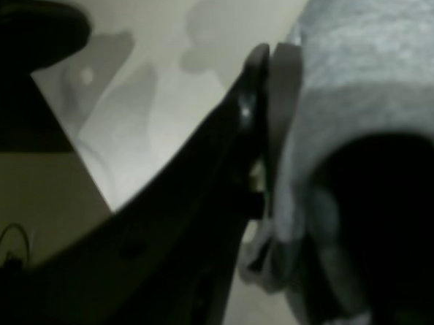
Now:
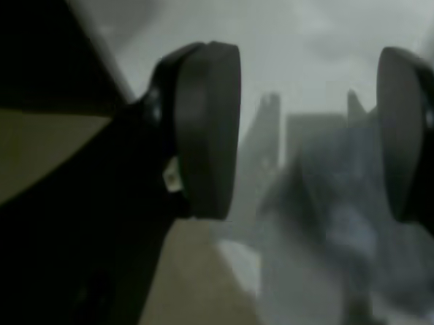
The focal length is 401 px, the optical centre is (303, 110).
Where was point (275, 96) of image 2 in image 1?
[149, 66]
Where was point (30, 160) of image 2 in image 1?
[73, 204]
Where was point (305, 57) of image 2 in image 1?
[168, 21]
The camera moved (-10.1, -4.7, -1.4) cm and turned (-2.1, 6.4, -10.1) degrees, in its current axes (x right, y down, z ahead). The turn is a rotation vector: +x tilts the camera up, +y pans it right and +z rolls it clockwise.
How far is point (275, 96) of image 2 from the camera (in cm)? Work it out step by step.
Same point in image 1: (149, 66)
Lens distortion: small
With the camera's turn undone = (149, 66) rotated by (2.1, -6.4, 10.1) degrees = (106, 17)
Parallax in x = 106 - 275 = -169 px
Pixels from centre = 106 - 303 = -197 px
Depth = (focal length × move right - pixels from centre × move ahead) / parallax = (401 × (-10.1) - (-197) × (-1.4)) / (-169) = (-4050.1 - 275.8) / (-169) = -4325.9 / (-169) = 25.6 cm
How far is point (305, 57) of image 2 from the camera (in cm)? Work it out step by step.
Same point in image 1: (168, 21)
Lens distortion: small
With the camera's turn undone = (168, 21) rotated by (2.1, -6.4, 10.1) degrees = (135, -26)
Parallax in x = 135 - 305 = -170 px
Pixels from centre = 135 - 303 = -168 px
Depth = (focal length × move right - pixels from centre × move ahead) / parallax = (401 × (-10.1) - (-168) × (-1.4)) / (-170) = (-4050.1 - 235.2) / (-170) = -4285.3 / (-170) = 25.2 cm
